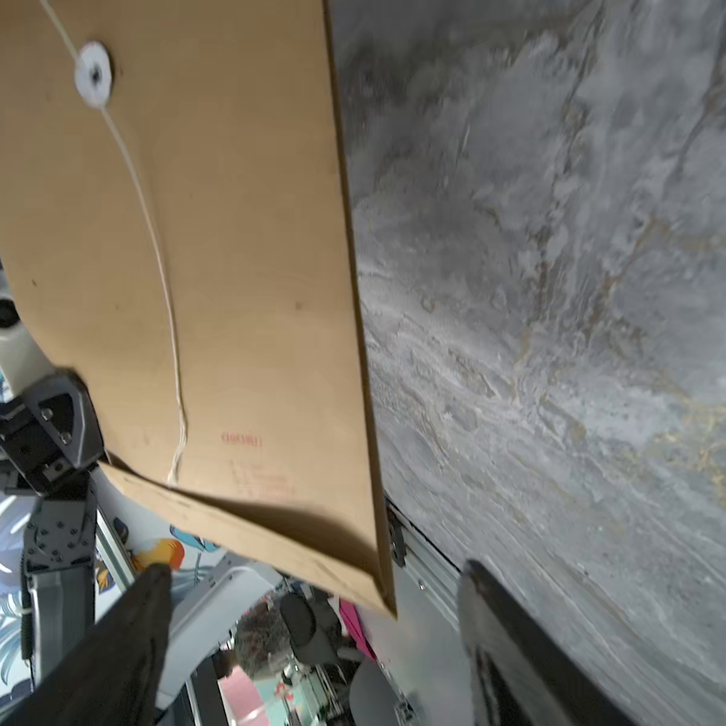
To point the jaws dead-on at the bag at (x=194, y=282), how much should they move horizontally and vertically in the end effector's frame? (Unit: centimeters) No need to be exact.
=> The gripper should go 5 cm to the left and 4 cm up.
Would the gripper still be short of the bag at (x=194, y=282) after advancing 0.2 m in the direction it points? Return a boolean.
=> False
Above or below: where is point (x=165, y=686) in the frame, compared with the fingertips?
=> Point (x=165, y=686) appears below the fingertips in the frame.
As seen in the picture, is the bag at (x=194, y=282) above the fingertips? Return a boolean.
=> True.
